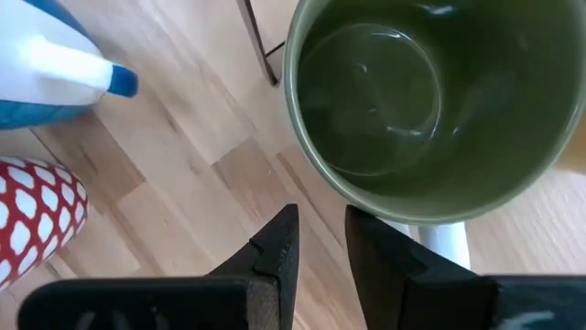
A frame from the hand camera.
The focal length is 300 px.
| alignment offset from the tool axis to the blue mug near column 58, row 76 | left by 0.121m; up by 0.047m |
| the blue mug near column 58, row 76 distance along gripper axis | 0.045m |
